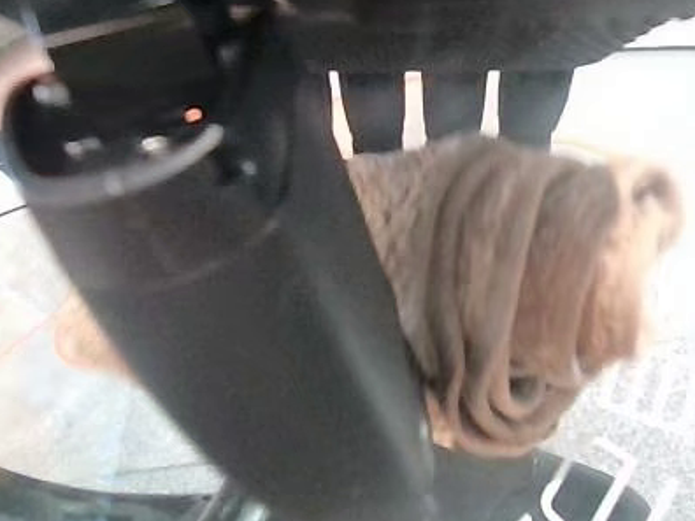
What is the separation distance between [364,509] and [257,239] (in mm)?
63

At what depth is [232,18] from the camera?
60 mm

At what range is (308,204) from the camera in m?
0.068

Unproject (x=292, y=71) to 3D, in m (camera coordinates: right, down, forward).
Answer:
(-0.007, -0.023, 0.064)

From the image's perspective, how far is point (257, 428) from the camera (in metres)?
0.084

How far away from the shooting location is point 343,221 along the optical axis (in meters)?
0.074

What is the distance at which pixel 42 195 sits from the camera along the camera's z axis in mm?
60

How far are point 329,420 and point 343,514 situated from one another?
0.026 m

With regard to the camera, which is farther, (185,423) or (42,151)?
(185,423)

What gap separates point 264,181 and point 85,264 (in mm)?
23

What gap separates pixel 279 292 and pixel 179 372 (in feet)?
0.060

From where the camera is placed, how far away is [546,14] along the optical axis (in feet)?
0.187

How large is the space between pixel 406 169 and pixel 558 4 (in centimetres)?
3.9

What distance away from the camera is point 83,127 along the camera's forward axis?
63 millimetres

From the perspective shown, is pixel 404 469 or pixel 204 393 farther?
pixel 404 469

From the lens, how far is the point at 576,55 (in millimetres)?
67

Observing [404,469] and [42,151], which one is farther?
[404,469]

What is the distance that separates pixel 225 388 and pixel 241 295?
0.055ft

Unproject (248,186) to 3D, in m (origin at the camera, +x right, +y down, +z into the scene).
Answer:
(-0.011, -0.008, 0.061)

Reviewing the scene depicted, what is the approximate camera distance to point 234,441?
85 millimetres

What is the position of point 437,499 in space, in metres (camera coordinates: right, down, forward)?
(0.022, 0.056, 0.128)
